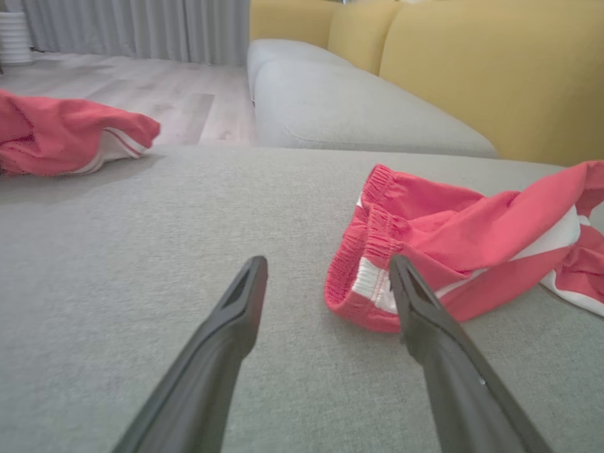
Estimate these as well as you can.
Is the spot at column 176, row 110 nearer to the camera than the spot at column 144, row 369, or the other way round? Tell me briefly.
The spot at column 144, row 369 is in front.
Is the spot at column 427, row 23 further back in the scene than the spot at column 296, row 426?
Yes.
Work out how far the spot at column 346, row 431 is from the spot at column 296, row 426. Roughly is fine. Tell me briefly.
Around 26 millimetres.
How much is the distance from the spot at column 144, row 369 to the spot at column 253, row 295? Roughly is fine. Tell me briefly.
approx 118 millimetres
Is the spot at column 253, row 295 set back farther from the camera than the spot at column 346, row 431?
No.
The spot at column 0, row 312 is less than 310 millimetres from camera, true?
Yes.
How much distance lies between the spot at column 0, row 312 and the spot at column 427, row 23, point to point? Roughly is fine. Tell me briefly.
I'd say 1425 millimetres.
